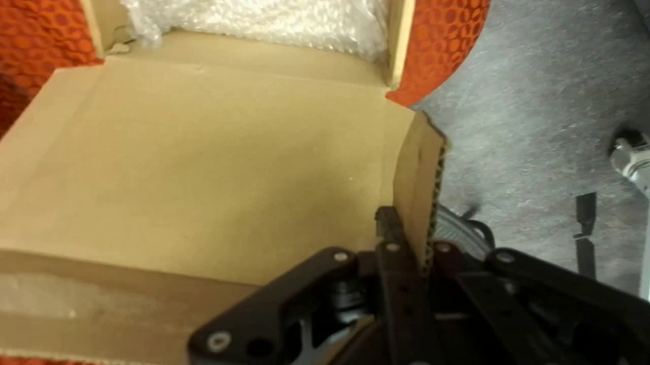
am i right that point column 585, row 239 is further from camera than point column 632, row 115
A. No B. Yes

B.

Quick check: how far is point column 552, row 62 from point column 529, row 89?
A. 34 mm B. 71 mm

B.

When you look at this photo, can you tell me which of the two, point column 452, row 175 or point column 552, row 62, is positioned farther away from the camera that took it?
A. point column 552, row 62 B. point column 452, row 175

B.

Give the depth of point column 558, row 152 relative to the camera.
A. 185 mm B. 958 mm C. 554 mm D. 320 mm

B.

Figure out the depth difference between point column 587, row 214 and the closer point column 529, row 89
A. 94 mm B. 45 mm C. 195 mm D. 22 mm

C.

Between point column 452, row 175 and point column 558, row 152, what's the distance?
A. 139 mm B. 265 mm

B.

